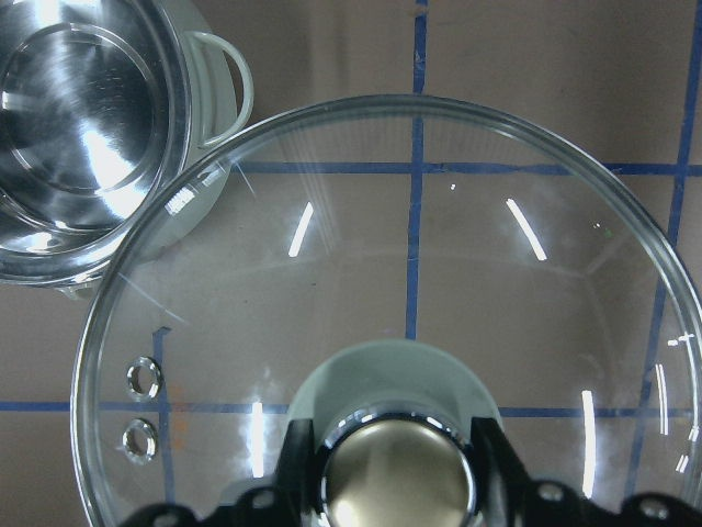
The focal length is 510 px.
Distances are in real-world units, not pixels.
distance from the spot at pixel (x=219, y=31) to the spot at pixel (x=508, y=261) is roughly 32 centimetres
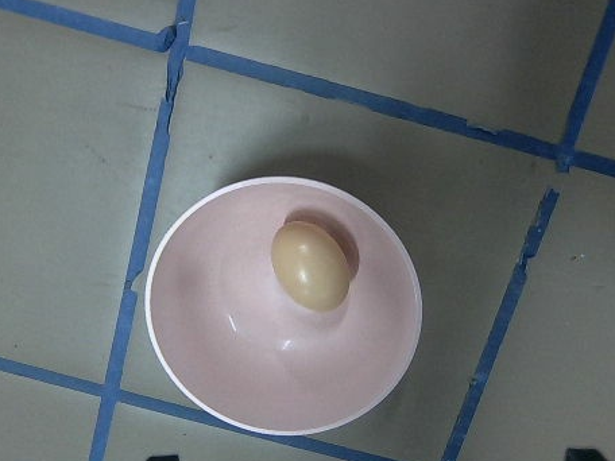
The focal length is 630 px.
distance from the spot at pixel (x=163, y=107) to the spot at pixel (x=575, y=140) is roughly 25 centimetres
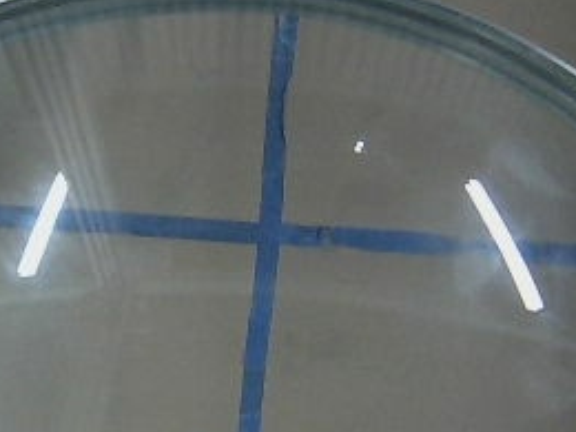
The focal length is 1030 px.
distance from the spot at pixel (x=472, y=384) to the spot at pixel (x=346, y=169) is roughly 11 centimetres
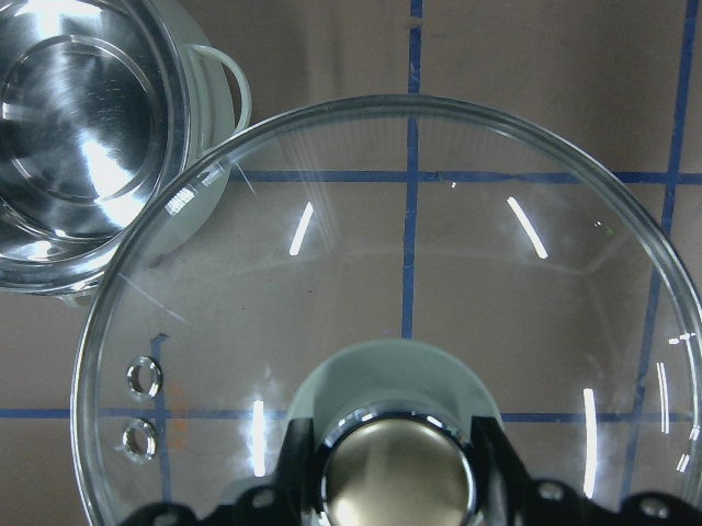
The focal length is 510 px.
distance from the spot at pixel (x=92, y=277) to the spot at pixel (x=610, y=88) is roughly 44 centimetres
